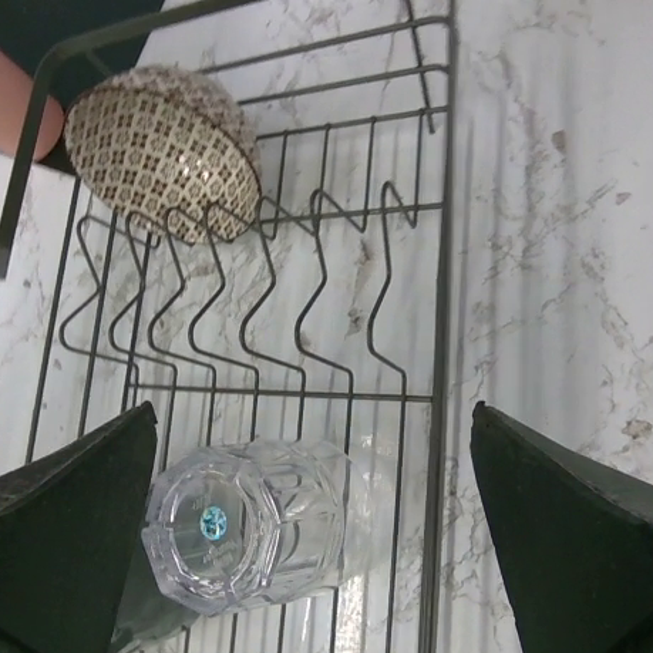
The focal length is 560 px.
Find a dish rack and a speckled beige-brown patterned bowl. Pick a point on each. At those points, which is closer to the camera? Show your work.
Dish rack: at (303, 327), depth ≈ 35.4 cm
Speckled beige-brown patterned bowl: at (161, 142), depth ≈ 29.7 cm
Depths: 29.7 < 35.4
Answer: speckled beige-brown patterned bowl
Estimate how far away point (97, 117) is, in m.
0.29
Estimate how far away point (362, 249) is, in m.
0.35
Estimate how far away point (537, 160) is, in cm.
31.6
